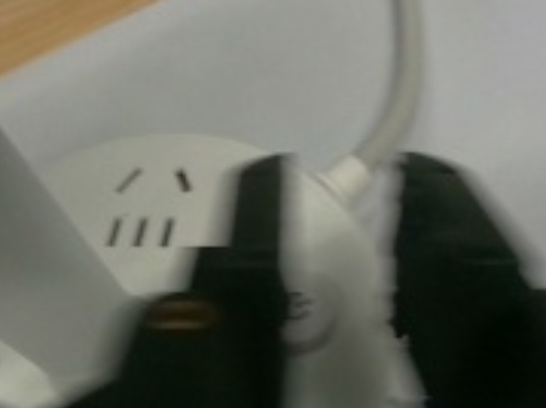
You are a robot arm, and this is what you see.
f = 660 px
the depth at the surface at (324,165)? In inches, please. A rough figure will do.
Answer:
7 inches
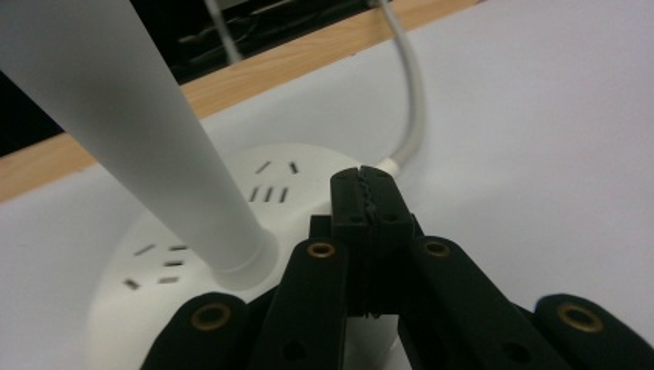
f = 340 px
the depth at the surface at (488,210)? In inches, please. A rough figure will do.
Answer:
6 inches
